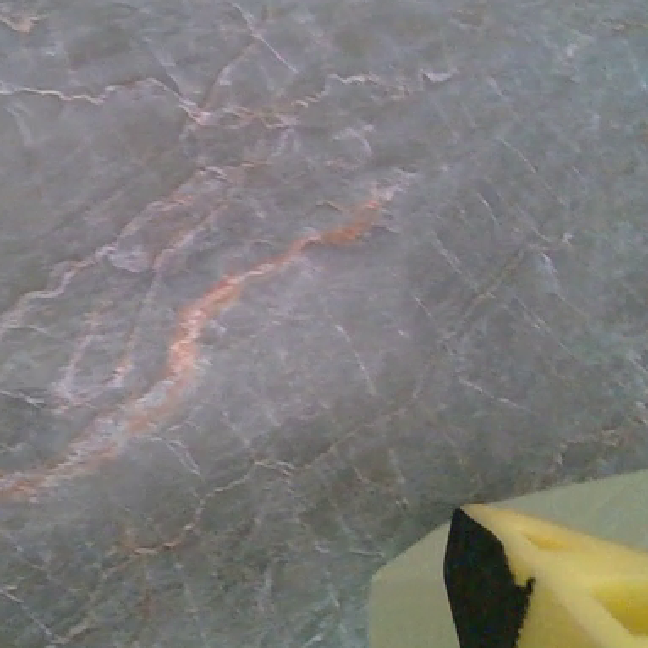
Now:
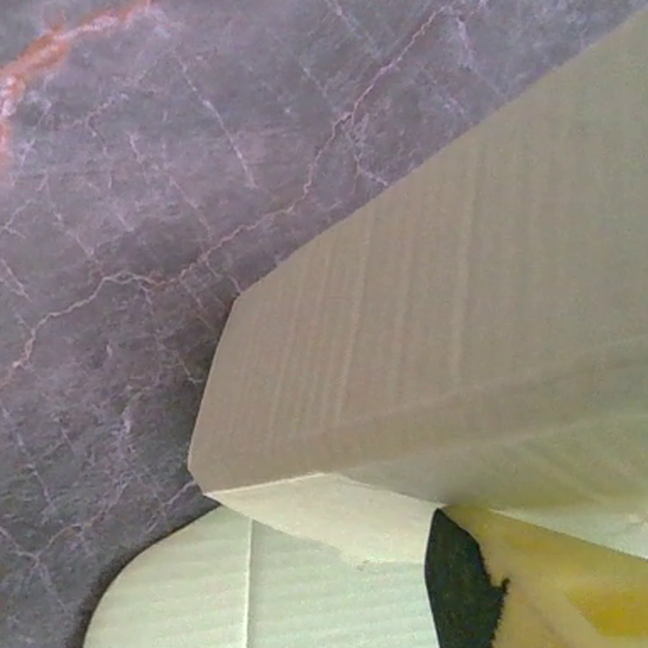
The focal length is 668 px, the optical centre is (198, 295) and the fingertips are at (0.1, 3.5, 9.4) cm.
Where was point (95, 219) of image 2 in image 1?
[252, 416]
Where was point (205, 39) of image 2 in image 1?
[339, 278]
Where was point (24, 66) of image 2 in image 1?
[207, 302]
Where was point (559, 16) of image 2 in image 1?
[636, 247]
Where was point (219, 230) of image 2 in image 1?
[345, 428]
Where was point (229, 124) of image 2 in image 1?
[355, 343]
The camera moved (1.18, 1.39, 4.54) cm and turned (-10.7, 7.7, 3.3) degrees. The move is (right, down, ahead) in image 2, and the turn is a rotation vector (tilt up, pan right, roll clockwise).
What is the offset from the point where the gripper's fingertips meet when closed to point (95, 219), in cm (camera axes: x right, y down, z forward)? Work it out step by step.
In image 1: (252, 416)
Lens distortion: small
With the camera's turn undone = (252, 416) rotated by (10.7, -7.7, -3.3) degrees = (165, 289)
Parallax in x = 165 - 95 = 70 px
Pixels from centre = 165 - 198 = -33 px
Depth = (focal length * move right - pixels from centre * move ahead) / parallax = (668 * 1.18 - (-33) * 4.54) / 70 = (788.24 - (-149.82)) / 70 = 938.06 / 70 = 13.4 cm
Right of the camera = (x - centre x) * depth / focal length = (95 - 198) * 13.4 / 668 = -2.1 cm
Down from the camera = (y - centre y) * depth / focal length = (219 - 295) * 13.4 / 668 = -1.5 cm
Offset = (right, down, depth) - fingertips = (-2.1, -1.5, 13.4) - (0.1, 3.5, 9.4) = (-2.2, -5.0, 4.0) cm
If I closed now, would that point be between the fingertips? no
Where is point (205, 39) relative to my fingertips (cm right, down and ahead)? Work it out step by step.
In image 1: (339, 278)
Lens distortion: small
With the camera's turn undone = (339, 278) rotated by (10.7, -7.7, -3.3) degrees = (244, 147)
Parallax in y = 147 - 39 = 108 px
Pixels from centre = 147 - 295 = -148 px
Depth = (focal length * move down - pixels from centre * move ahead) / parallax = (668 * 1.39 - (-148) * 4.54) / 108 = (928.52 - (-671.92)) / 108 = 1600.44 / 108 = 14.8 cm
Right of the camera = (x - centre x) * depth / focal length = (205 - 198) * 14.8 / 668 = 0.2 cm
Down from the camera = (y - centre y) * depth / focal length = (39 - 295) * 14.8 / 668 = -5.7 cm
Offset = (right, down, depth) - fingertips = (0.2, -5.7, 14.8) - (0.1, 3.5, 9.4) = (0.1, -9.2, 5.4) cm
If I closed now, would that point be between the fingertips? no
